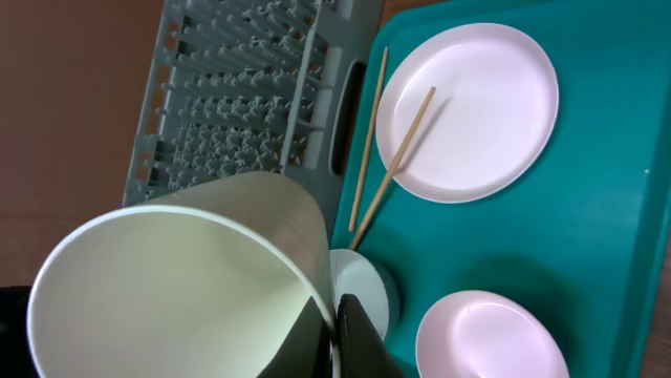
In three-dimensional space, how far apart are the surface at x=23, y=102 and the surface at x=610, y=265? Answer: 93.5 cm.
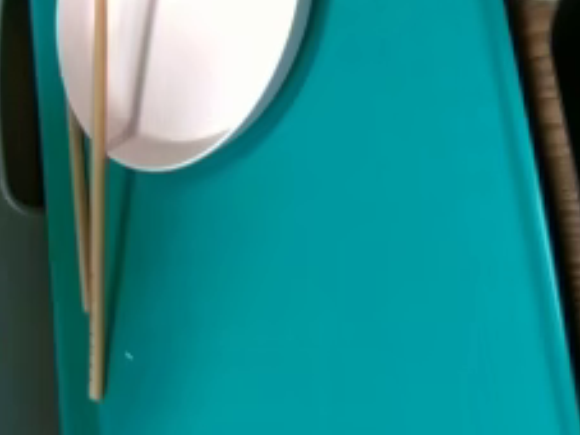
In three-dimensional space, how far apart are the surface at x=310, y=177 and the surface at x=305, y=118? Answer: 2.8 cm.
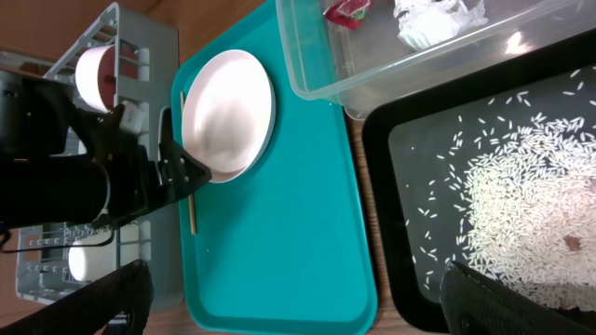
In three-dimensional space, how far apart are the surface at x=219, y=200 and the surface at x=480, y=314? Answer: 39.7 cm.
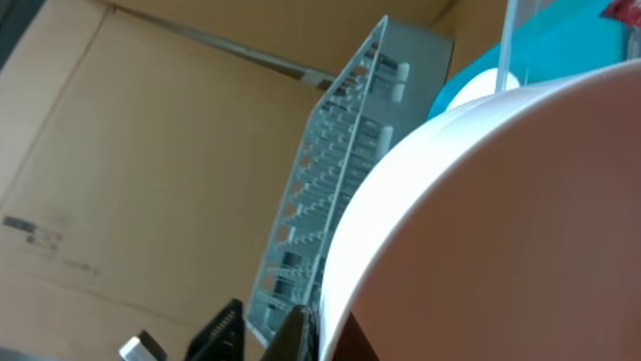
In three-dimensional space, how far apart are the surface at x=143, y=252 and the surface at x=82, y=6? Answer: 62.0 cm.
